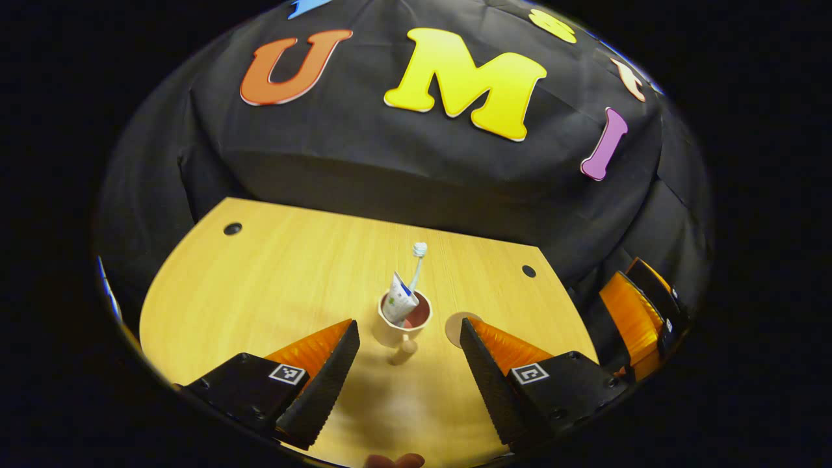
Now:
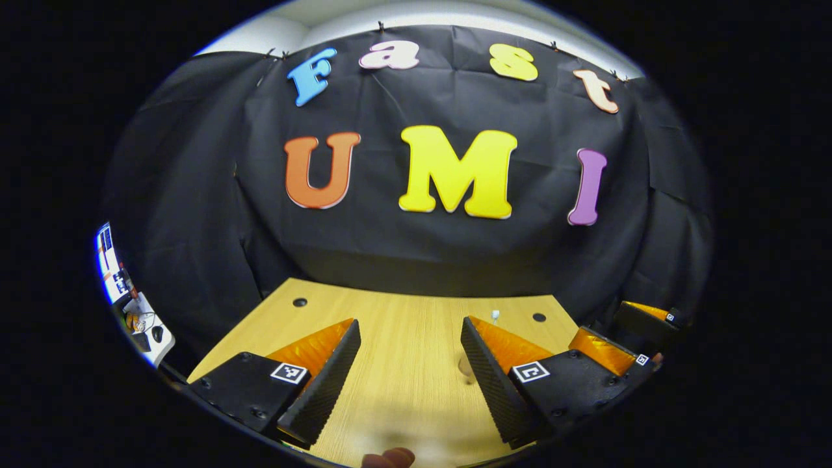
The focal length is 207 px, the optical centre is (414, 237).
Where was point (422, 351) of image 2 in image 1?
[410, 237]
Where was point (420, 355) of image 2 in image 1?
[408, 239]
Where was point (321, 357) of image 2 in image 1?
on the gripper
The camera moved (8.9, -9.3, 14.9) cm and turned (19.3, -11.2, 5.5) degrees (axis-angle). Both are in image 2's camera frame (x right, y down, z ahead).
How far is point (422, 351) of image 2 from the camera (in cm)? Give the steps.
Same point in image 1: (410, 237)
Lens distortion: too large to triangulate
Depth by eye ≈ 37.8 cm
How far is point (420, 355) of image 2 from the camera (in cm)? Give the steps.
Same point in image 1: (408, 239)
Lens distortion: too large to triangulate
Depth by eye ≈ 36.8 cm
